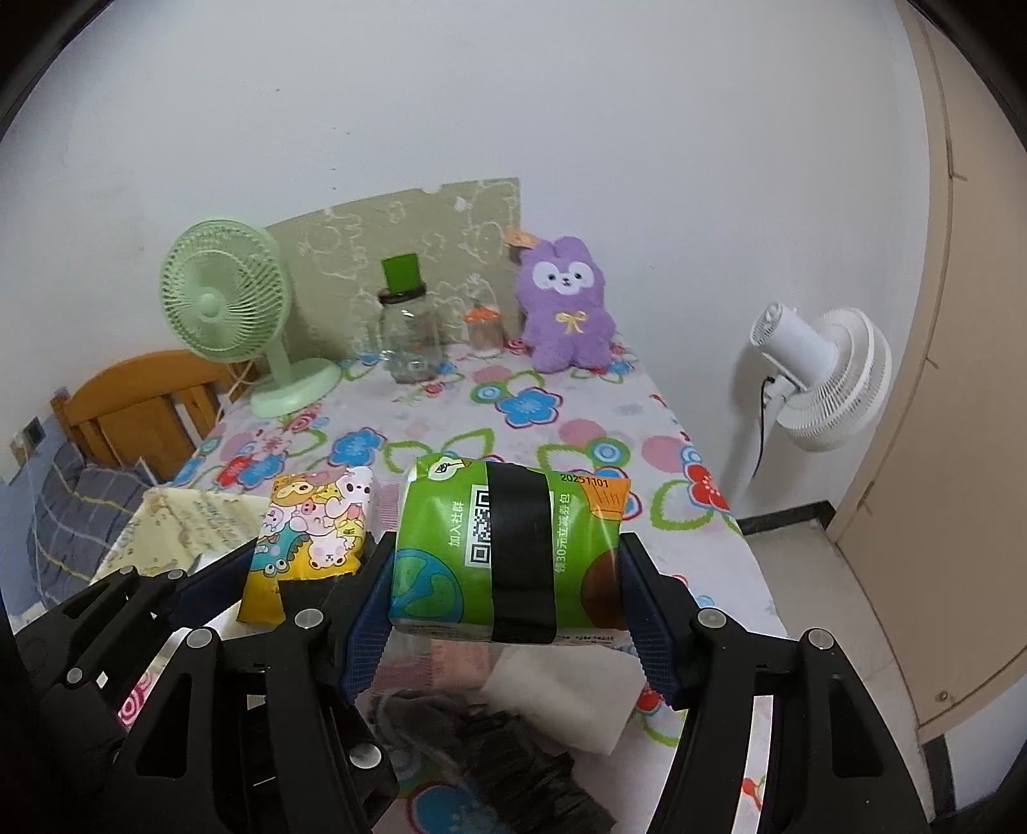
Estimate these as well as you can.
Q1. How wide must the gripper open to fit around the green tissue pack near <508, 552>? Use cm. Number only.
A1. 6.1

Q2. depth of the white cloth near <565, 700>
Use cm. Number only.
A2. 19.5

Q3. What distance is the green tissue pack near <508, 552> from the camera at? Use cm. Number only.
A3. 10.4

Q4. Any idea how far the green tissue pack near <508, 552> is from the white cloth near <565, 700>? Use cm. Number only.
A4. 15.6

